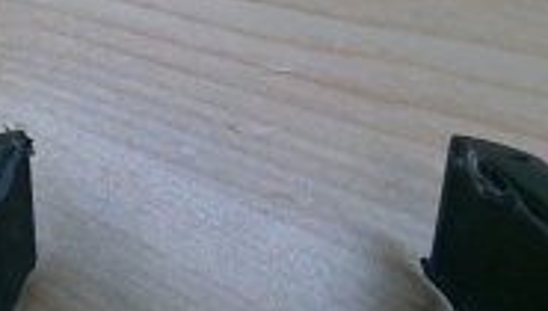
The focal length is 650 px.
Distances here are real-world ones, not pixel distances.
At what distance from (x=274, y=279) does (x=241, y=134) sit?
0.029 meters

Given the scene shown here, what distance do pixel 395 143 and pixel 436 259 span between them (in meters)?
0.024

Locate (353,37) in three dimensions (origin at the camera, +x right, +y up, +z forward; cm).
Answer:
(1.6, 2.5, 13.9)

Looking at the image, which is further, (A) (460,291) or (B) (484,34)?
(B) (484,34)

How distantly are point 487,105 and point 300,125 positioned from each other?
0.038 meters

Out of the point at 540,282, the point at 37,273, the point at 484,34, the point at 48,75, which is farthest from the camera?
the point at 484,34

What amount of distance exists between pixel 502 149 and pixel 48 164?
75 millimetres

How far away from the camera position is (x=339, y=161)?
0.123 metres

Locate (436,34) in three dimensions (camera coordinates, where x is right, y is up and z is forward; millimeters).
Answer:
(34, 26, 142)

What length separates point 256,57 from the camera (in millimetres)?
133

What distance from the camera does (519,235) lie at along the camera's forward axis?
0.080 meters

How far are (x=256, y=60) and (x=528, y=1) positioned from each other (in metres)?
0.064

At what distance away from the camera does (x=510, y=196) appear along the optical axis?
8.2 cm

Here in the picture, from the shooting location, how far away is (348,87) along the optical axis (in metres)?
0.132

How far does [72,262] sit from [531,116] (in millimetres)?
92

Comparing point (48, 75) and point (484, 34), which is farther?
point (484, 34)

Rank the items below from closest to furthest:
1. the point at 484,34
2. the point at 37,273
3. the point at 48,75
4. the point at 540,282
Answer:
the point at 540,282
the point at 37,273
the point at 48,75
the point at 484,34

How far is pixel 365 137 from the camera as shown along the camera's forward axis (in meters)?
0.126

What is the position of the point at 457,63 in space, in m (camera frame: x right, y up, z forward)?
(0.037, 0.019, 0.139)

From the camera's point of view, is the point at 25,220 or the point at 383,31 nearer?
the point at 25,220

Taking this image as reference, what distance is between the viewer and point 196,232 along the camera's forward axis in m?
0.111

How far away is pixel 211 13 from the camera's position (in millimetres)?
137

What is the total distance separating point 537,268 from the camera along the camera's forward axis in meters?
0.077
